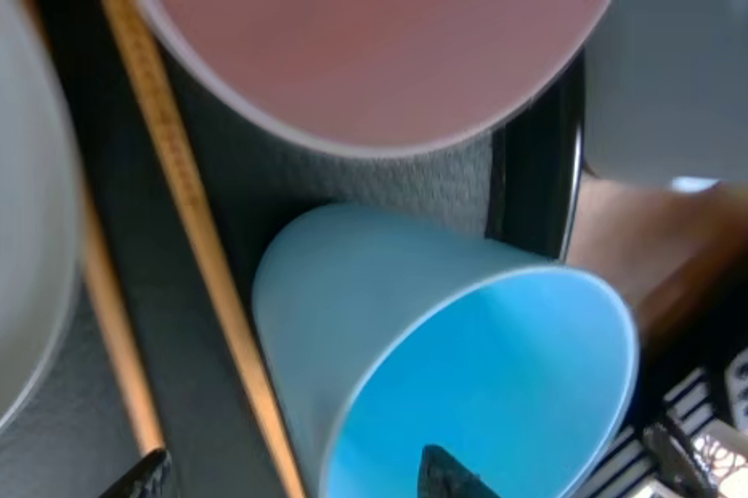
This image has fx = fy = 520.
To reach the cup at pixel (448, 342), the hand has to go right.
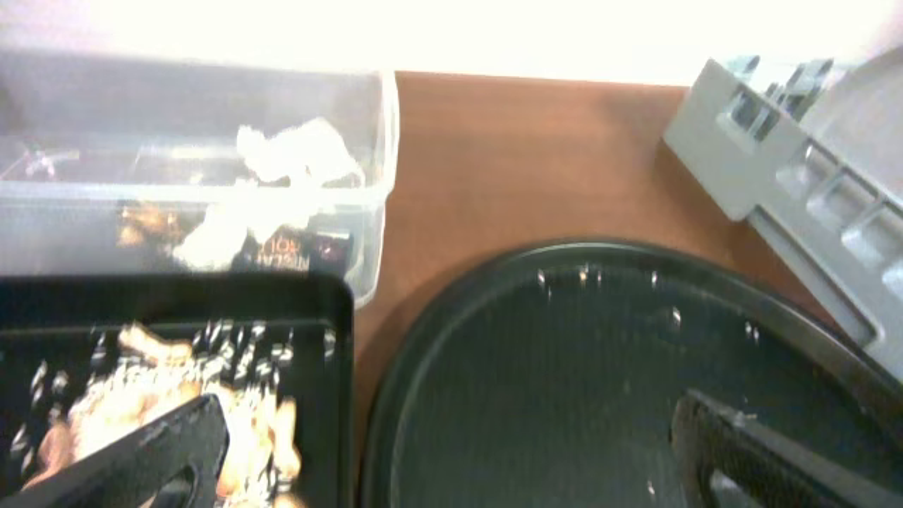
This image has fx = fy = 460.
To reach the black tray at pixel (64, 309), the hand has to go left.
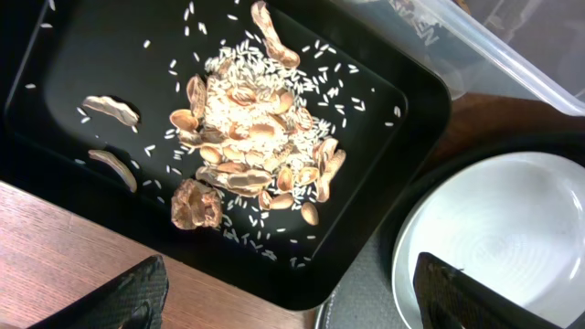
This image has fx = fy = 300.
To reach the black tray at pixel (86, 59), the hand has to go left.
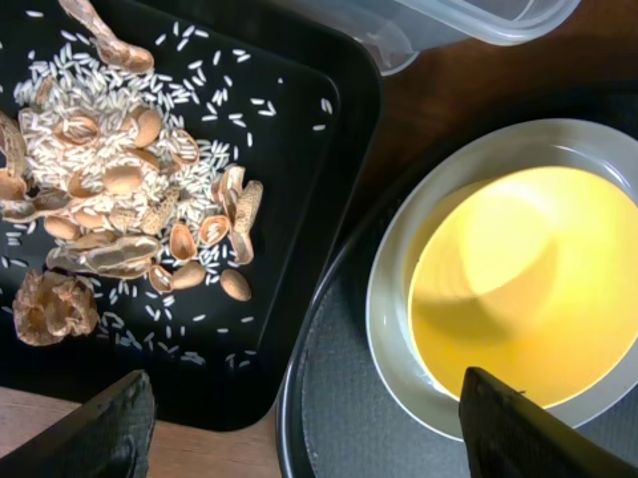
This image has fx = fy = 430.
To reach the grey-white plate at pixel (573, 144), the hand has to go right.
